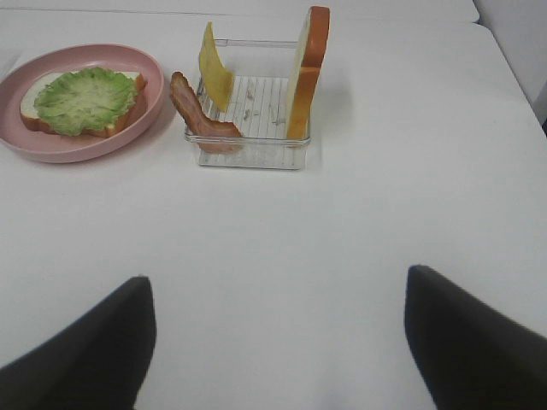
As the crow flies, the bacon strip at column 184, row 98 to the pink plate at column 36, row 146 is 192 millimeters.
